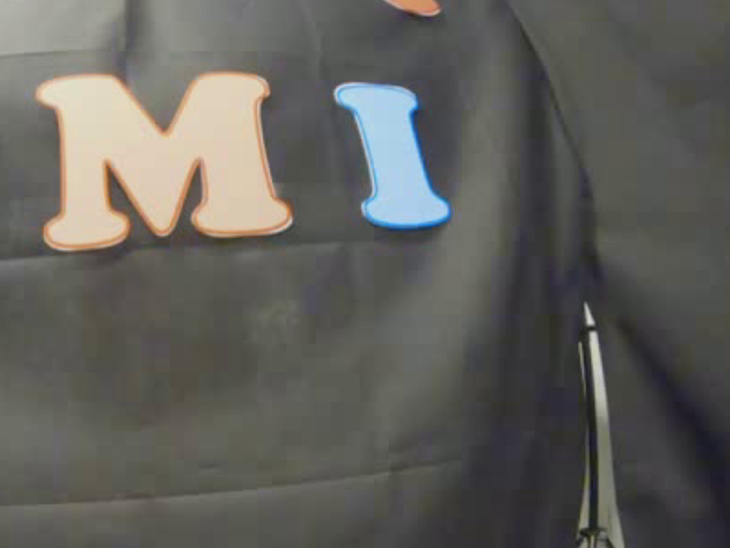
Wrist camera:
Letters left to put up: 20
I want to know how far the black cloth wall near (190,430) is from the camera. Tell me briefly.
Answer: 662 millimeters.
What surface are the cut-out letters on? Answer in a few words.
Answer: Dark, creased cloth or sheet
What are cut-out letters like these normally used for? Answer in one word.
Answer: Spelling
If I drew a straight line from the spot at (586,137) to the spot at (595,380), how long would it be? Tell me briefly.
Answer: Close to 521 millimeters.
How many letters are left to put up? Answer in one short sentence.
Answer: There are 20 letters left to put up.
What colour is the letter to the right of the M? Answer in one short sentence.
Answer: The letter to the right of the M is blue.
